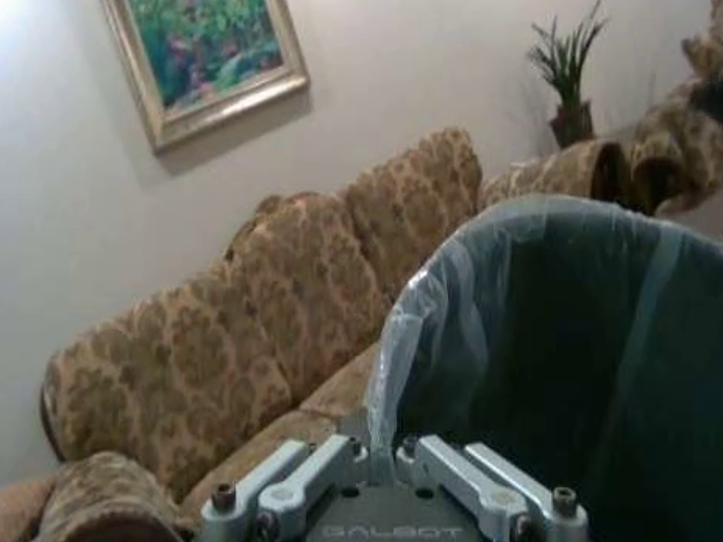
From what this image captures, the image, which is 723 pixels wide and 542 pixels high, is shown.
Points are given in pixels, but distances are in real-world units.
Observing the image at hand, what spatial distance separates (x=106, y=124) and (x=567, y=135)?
2.498m

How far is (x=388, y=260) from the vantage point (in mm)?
2234

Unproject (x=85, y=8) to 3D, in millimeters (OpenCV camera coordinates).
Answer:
(-1130, -804, 2030)

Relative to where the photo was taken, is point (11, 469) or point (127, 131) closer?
point (11, 469)

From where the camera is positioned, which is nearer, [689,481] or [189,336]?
[689,481]

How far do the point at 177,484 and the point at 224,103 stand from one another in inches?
49.49

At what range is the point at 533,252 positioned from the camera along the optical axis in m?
0.336

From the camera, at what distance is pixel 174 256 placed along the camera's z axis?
6.991 ft

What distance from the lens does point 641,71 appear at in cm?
390.6

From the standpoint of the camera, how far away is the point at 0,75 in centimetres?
187.0

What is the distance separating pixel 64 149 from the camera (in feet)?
6.431

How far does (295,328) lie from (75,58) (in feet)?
3.952

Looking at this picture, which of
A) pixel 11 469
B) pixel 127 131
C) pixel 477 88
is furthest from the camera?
pixel 477 88

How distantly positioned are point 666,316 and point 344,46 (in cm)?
250.4

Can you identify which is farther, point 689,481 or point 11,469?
point 11,469

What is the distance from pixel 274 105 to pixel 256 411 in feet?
3.706

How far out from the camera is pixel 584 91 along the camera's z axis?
3.558m

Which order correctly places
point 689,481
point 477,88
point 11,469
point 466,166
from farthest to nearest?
point 477,88 > point 466,166 > point 11,469 > point 689,481

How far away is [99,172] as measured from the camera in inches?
79.29

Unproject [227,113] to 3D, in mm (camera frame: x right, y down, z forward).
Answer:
(-610, -537, 2285)

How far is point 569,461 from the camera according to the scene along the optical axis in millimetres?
331

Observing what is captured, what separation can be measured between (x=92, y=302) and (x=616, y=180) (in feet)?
7.001

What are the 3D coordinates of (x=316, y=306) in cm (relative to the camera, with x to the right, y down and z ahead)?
(-18.4, 10.8, 205.7)
